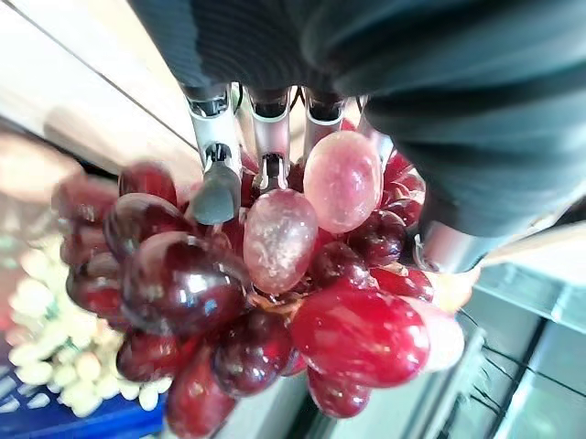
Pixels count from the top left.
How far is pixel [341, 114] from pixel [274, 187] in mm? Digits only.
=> 45
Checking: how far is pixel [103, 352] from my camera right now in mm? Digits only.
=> 317
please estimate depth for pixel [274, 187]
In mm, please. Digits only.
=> 140
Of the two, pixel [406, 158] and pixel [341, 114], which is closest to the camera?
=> pixel [406, 158]
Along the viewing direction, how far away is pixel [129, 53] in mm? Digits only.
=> 187
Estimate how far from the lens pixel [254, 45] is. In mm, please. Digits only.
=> 61
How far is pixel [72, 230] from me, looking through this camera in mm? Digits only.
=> 120
